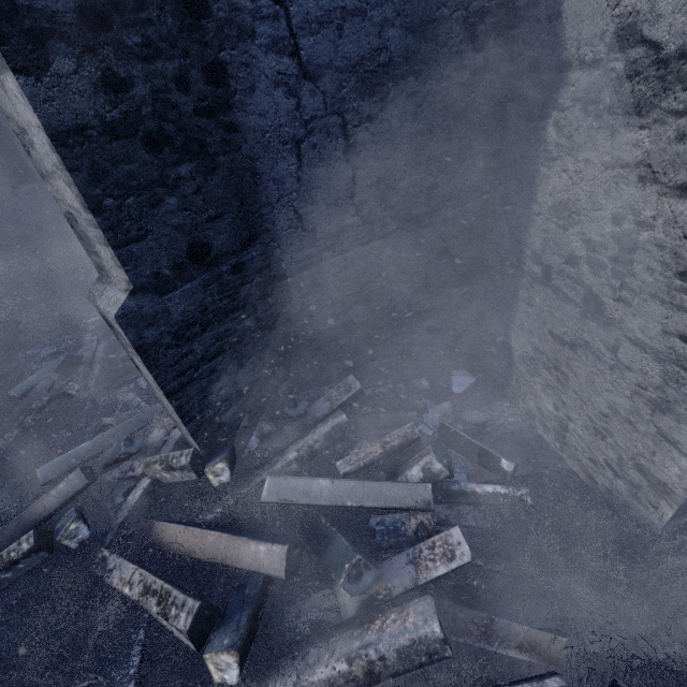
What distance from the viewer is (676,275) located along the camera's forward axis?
82.0 inches

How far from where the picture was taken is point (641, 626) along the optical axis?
2.15 m

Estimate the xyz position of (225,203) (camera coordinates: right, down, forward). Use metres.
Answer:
(-0.98, -1.17, 2.86)

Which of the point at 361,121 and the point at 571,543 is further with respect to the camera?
the point at 361,121

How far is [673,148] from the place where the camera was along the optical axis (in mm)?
1937

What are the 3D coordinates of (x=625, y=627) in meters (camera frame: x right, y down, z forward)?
(1.85, 1.87, 2.26)

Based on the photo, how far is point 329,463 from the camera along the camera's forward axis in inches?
138

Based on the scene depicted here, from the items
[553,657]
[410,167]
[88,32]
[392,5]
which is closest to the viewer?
[88,32]

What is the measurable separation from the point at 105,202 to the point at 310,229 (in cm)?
162

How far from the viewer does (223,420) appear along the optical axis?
136 inches

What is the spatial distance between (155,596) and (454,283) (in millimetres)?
3939

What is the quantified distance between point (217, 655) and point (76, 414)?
4.26 metres

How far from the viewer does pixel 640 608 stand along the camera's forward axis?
7.36ft

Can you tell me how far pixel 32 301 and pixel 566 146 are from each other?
1079 centimetres

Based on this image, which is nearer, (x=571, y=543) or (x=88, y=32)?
(x=88, y=32)

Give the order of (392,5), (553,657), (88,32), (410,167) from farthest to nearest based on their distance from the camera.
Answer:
(410,167) > (392,5) > (553,657) > (88,32)

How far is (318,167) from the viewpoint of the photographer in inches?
117

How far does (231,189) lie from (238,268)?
65 centimetres

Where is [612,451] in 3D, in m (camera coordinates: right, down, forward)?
(2.27, 0.91, 2.90)

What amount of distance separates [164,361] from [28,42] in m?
1.98

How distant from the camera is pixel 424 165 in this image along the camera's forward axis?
317 centimetres

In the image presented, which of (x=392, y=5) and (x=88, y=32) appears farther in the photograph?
(x=392, y=5)

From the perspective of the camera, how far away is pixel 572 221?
2703mm
